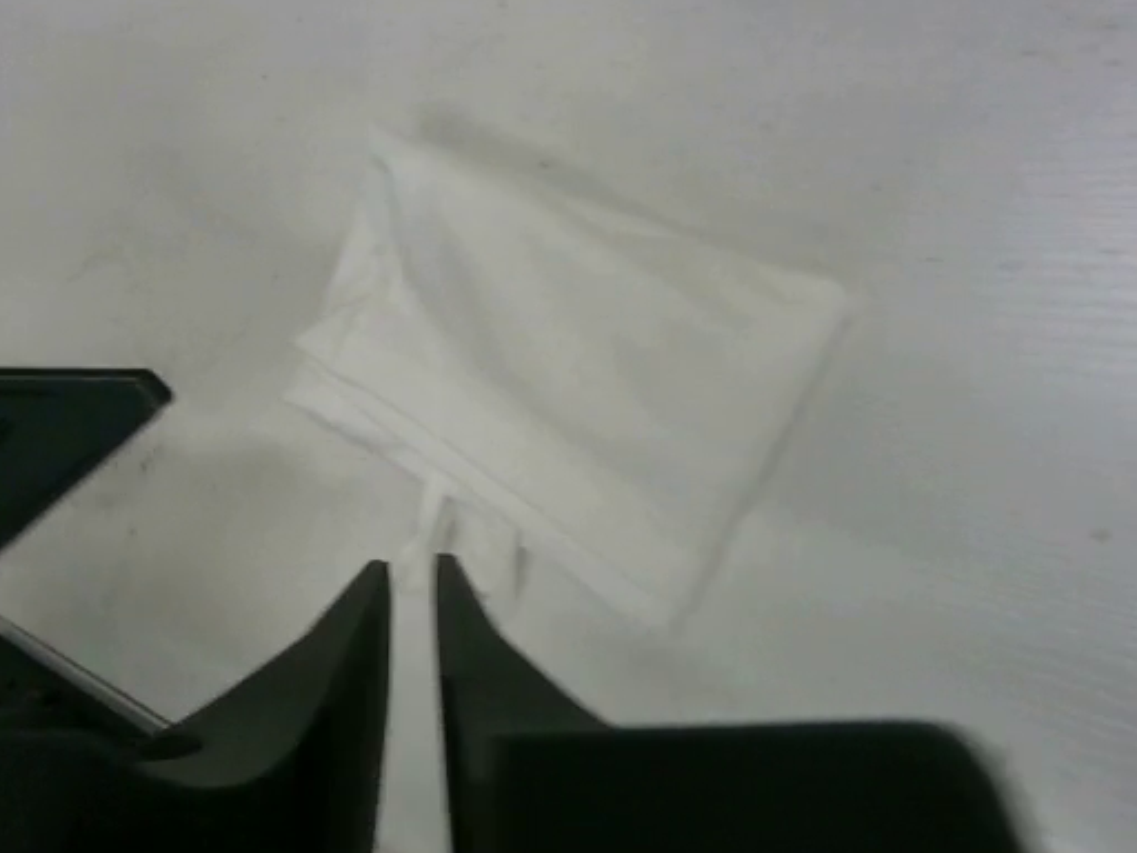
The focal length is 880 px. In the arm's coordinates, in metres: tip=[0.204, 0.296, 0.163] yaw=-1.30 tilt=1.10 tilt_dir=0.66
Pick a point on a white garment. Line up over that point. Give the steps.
White garment: pixel (587, 374)
Going straight down, the gripper lands at: (714, 560)
Gap right in the image ≈ -0.039 m
Gap up in the image ≈ 0.062 m
Image right, in the arm's axes = (cos(yaw), sin(yaw)) = (cos(-1.30), sin(-1.30)) = (0.267, -0.964)
Image up, in the arm's axes = (-sin(yaw), cos(yaw)) = (0.964, 0.267)
Move = gap right * image right + gap up * image up = -0.039 * (0.267, -0.964) + 0.062 * (0.964, 0.267) = (0.049, 0.054) m
Goal = tip + move = (0.204, 0.296) + (0.049, 0.054) = (0.253, 0.350) m
Distance to move = sqrt(0.049^2 + 0.054^2) = 0.073 m
Lined up already (within 0.02 m)? 0.073 >= 0.02, so no
